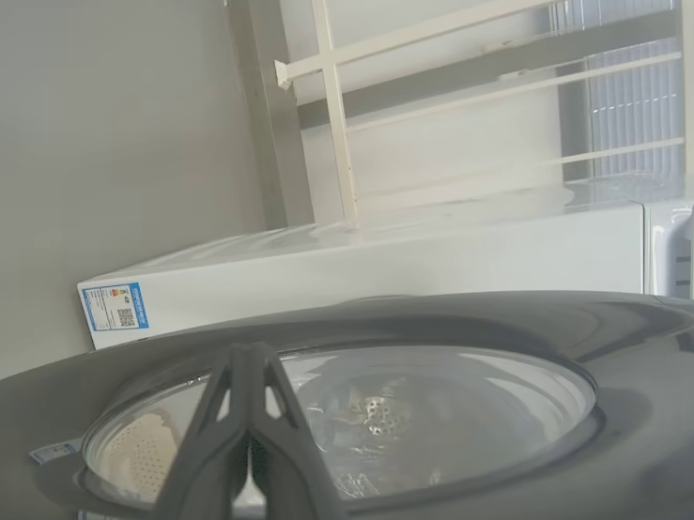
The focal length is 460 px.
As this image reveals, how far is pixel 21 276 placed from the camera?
54.6cm

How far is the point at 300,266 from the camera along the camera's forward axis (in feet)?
1.719

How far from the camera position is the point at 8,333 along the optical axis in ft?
1.697

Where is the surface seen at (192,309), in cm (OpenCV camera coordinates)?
(-19.8, 6.5, 57.2)

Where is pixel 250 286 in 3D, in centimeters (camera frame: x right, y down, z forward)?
(-11.5, 3.3, 54.3)

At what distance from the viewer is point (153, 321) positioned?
0.597 m

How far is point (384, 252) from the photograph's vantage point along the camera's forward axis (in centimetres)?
48.9

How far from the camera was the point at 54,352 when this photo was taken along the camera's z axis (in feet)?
1.891

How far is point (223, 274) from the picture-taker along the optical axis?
1.800 feet

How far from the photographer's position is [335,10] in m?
1.163

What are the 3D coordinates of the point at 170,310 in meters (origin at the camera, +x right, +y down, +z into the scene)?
(-0.233, 0.068, 0.584)

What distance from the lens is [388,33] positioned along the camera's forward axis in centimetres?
114.4
